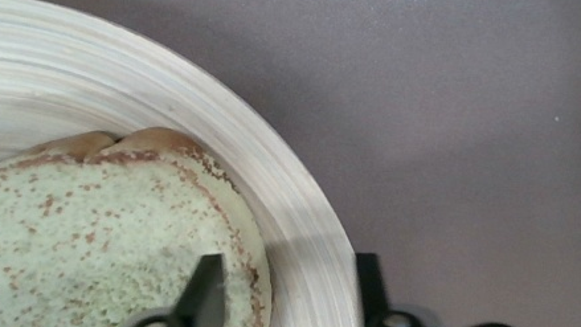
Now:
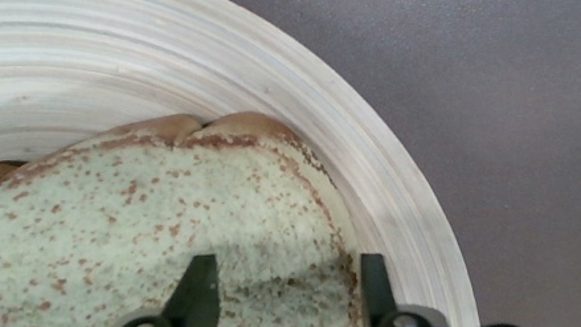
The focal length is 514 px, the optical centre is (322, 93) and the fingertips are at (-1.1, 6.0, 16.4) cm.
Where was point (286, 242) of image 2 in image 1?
[191, 244]
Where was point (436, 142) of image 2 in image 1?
[345, 144]
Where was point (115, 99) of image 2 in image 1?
[34, 120]
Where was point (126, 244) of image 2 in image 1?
[46, 252]
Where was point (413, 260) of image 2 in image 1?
[312, 254]
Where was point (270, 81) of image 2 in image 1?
[172, 100]
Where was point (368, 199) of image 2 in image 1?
[269, 201]
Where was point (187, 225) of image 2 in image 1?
[101, 233]
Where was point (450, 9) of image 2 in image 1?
[353, 22]
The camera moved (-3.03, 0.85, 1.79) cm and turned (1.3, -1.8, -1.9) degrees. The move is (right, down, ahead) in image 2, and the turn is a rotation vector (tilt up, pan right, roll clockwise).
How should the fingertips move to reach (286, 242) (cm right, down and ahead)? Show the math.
Same point in image 1: (191, 244)
Lens distortion: small
Corrected for the turn = (191, 244) rotated by (-1.3, 1.8, 1.9) degrees = (202, 251)
Parallax in x = 202 - 286 = -84 px
Pixels from centre = 202 - 322 = -120 px
Depth = (focal length · move right - pixels from centre · move ahead) / parallax = (514 · (-3.03) - (-120) · 1.79) / (-84) = (-1557.42 - (-214.8)) / (-84) = -1342.62 / (-84) = 16.0 cm
Right of the camera = (x - centre x) · depth / focal length = (286 - 322) · 16.0 / 514 = -1.1 cm
Down from the camera = (y - centre y) · depth / focal length = (242 - 93) · 16.0 / 514 = 4.6 cm
Offset = (right, down, depth) - fingertips = (-1.1, 4.6, 16.0) - (-1.1, 6.0, 16.4) = (0.0, -1.4, -0.4) cm
Would closing now pinch that exact spot? maybe
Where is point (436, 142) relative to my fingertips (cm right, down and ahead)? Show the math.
Same point in image 1: (345, 144)
Lens distortion: small
Corrected for the turn = (345, 144) rotated by (-1.3, 1.8, 1.9) degrees = (359, 157)
Parallax in x = 359 - 436 = -77 px
Pixels from centre = 359 - 322 = 37 px
Depth = (focal length · move right - pixels from centre · move ahead) / parallax = (514 · (-3.03) - 37 · 1.79) / (-77) = (-1557.42 - 66.23) / (-77) = -1623.65 / (-77) = 21.1 cm
Right of the camera = (x - centre x) · depth / focal length = (436 - 322) · 21.1 / 514 = 4.7 cm
Down from the camera = (y - centre y) · depth / focal length = (142 - 93) · 21.1 / 514 = 2.0 cm
Offset = (right, down, depth) - fingertips = (4.7, 2.0, 21.1) - (-1.1, 6.0, 16.4) = (5.8, -4.0, 4.7) cm
Would closing now pinch that exact spot? no
